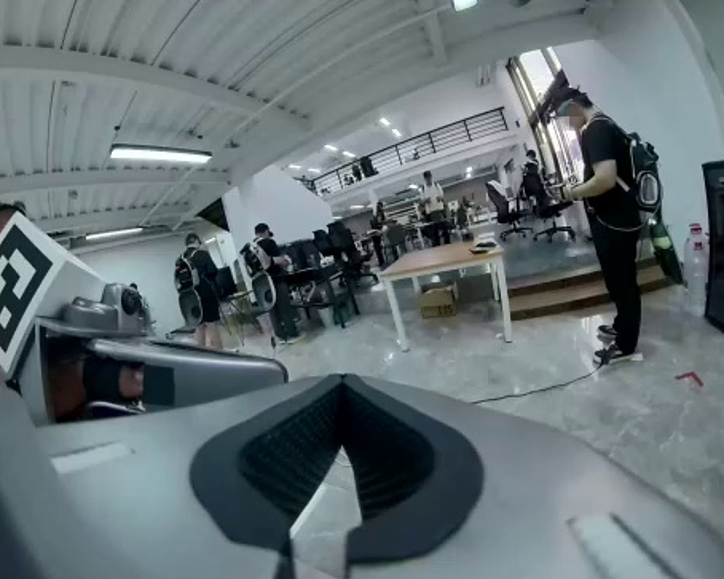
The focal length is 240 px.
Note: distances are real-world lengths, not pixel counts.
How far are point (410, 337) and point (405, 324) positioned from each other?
1.097ft

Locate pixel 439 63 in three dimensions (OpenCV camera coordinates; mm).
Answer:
(923, -2512, 1985)

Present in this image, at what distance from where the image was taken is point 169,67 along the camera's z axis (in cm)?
112.9

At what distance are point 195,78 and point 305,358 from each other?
3011 mm

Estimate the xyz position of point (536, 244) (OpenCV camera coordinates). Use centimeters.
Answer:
(278.1, -64.0, 336.1)

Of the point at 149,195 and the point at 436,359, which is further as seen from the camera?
the point at 149,195

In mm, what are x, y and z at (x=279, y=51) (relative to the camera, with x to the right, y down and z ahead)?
(-707, -2073, 1461)

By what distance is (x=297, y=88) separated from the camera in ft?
6.854

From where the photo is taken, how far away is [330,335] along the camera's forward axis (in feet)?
10.234

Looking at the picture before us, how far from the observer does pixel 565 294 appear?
6.583 ft

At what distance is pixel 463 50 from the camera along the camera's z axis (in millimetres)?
1842

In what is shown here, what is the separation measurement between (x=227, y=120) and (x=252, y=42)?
1201 millimetres

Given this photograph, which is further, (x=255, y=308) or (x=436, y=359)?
(x=255, y=308)

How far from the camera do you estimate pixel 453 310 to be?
8.762ft

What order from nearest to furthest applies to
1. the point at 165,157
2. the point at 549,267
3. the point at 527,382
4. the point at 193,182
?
the point at 527,382 < the point at 165,157 < the point at 549,267 < the point at 193,182

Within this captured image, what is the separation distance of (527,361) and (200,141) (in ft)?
13.596

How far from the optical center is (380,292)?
133.52 inches

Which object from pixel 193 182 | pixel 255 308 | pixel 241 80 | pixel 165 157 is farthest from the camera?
pixel 255 308

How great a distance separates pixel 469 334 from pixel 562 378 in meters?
0.972

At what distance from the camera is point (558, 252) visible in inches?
108.68

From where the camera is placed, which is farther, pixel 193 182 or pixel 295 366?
pixel 193 182

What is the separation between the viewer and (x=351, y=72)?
2051 mm

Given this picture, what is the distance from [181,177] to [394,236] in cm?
403.8
